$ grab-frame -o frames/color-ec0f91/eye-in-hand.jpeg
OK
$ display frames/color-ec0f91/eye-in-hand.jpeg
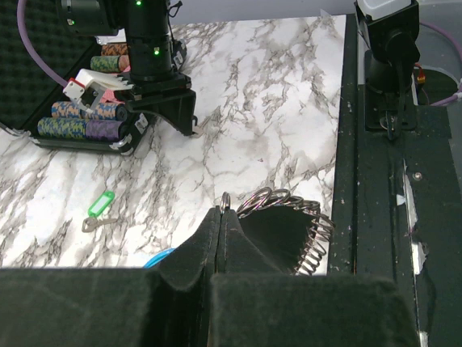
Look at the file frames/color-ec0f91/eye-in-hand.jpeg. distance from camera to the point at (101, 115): 0.556 m
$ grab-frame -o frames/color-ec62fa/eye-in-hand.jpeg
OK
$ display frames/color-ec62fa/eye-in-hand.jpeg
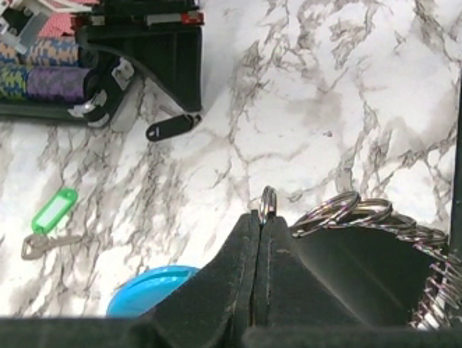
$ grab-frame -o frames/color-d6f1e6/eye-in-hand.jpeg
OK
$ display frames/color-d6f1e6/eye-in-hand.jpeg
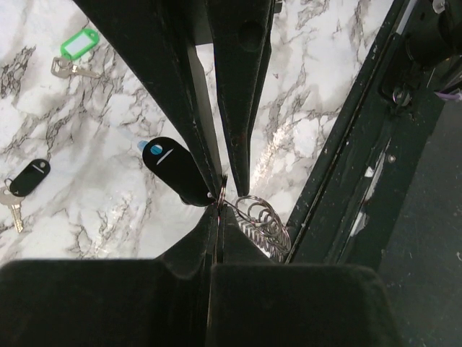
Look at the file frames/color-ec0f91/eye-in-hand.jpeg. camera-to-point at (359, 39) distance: 0.613 m
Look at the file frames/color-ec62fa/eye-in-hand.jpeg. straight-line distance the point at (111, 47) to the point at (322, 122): 0.190 m
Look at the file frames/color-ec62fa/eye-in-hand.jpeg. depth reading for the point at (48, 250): 0.482 m
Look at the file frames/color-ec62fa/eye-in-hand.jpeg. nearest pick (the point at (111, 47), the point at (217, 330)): the point at (217, 330)
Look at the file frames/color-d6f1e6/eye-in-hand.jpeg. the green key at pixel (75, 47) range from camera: 0.335 m
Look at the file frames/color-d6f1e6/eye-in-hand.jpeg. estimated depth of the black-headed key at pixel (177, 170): 0.154 m
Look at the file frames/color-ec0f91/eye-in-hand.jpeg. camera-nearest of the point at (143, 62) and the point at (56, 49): the point at (143, 62)
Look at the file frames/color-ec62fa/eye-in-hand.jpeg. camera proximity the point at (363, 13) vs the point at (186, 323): the point at (186, 323)
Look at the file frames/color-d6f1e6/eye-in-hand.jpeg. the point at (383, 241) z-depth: 0.409 m
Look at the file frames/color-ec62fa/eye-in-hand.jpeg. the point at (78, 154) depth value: 0.541 m
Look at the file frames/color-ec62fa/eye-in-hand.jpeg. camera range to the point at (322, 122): 0.484 m
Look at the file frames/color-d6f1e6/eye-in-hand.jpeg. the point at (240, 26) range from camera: 0.081 m
